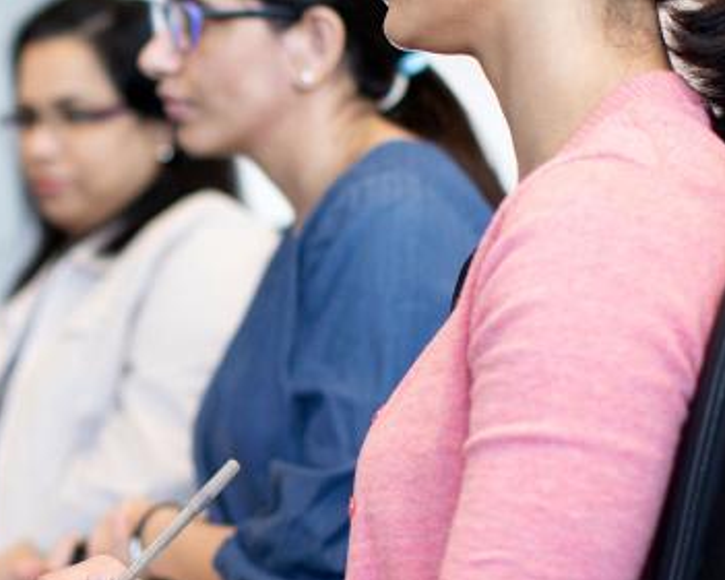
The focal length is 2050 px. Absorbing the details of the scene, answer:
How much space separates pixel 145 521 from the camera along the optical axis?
79.3 inches

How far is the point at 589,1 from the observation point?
1399 millimetres

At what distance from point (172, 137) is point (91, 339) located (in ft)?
1.31

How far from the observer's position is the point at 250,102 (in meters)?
2.20

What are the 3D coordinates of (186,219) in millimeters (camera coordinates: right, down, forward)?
(-213, -85, 2492)

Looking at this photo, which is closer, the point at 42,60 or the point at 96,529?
the point at 96,529

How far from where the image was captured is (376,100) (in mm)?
2209

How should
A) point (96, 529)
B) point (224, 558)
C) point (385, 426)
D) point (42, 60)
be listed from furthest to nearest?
1. point (42, 60)
2. point (96, 529)
3. point (224, 558)
4. point (385, 426)

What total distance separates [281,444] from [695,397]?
85 cm

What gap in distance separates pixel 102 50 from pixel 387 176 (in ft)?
2.99

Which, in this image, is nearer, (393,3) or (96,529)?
(393,3)

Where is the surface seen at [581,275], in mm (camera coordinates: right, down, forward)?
(122, -8, 1141)

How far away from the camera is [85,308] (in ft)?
8.31

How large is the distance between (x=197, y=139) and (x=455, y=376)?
106 cm

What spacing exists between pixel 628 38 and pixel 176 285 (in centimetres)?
110

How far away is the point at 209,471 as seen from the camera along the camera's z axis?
2059 mm

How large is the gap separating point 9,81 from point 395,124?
1.83m

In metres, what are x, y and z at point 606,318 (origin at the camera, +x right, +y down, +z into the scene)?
(0.13, 0.02, 1.12)

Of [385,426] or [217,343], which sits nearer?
[385,426]

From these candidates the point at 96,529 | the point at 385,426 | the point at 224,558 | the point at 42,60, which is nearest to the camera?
the point at 385,426

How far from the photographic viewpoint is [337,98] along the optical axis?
2.19 meters

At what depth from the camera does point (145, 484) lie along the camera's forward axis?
231 cm

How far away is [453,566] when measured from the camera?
1123 millimetres
